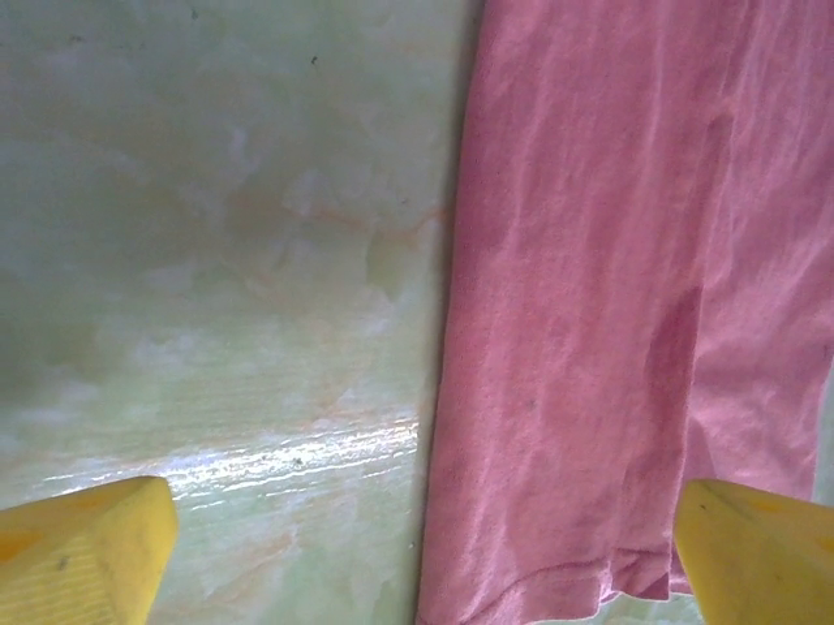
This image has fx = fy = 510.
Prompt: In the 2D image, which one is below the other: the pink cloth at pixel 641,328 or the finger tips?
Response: The finger tips

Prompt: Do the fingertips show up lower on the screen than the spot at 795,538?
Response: No

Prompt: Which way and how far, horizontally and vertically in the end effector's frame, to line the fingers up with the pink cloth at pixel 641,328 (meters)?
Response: Right 0.087 m, then down 0.034 m

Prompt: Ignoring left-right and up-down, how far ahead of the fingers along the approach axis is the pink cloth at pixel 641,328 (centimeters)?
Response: About 11.0 cm

